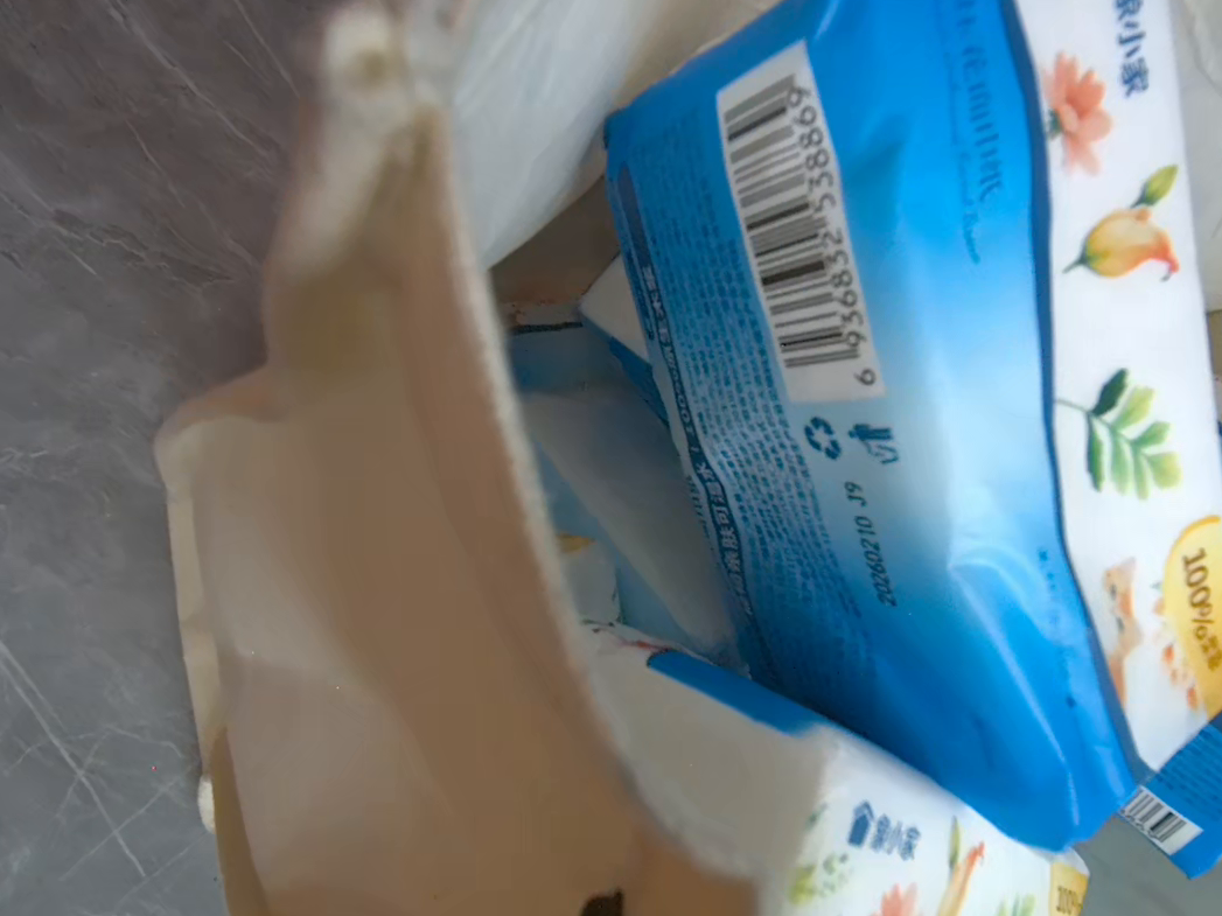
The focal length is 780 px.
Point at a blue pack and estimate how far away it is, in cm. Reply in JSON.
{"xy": [900, 183], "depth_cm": 10.2}
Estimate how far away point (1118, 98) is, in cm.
10.8
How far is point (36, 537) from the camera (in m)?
0.29
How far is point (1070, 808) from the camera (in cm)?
12.6
